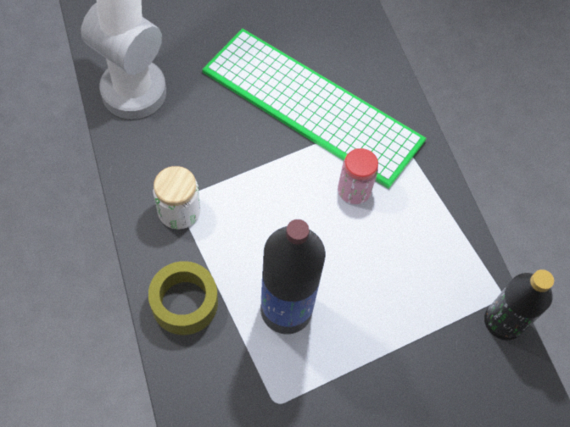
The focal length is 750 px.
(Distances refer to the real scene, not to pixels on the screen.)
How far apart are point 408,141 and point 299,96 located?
0.224 metres

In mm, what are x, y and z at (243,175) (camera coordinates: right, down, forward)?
(-76, -69, 1385)

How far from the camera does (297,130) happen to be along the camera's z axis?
56.13 inches

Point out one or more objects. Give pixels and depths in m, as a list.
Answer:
- bottle (291, 277): 1.040 m
- keyboard (313, 104): 1.443 m
- jar (176, 197): 1.244 m

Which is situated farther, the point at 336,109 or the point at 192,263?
the point at 336,109

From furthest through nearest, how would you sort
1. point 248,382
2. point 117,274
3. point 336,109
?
1. point 117,274
2. point 336,109
3. point 248,382

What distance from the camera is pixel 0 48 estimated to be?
2623 millimetres

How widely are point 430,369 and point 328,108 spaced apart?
52.0 centimetres

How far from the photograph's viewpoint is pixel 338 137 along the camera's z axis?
141.4cm

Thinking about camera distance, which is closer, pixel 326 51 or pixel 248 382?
pixel 248 382

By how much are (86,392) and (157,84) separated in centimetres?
105.1

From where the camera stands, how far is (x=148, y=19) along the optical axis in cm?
154.4

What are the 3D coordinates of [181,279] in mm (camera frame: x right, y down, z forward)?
(-176, 111, 1273)

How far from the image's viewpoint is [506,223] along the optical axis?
240.1 cm

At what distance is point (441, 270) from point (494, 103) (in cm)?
144.6

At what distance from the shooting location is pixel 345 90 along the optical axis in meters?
1.466

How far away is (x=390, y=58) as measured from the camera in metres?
1.525

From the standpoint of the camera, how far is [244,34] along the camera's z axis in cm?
151.3
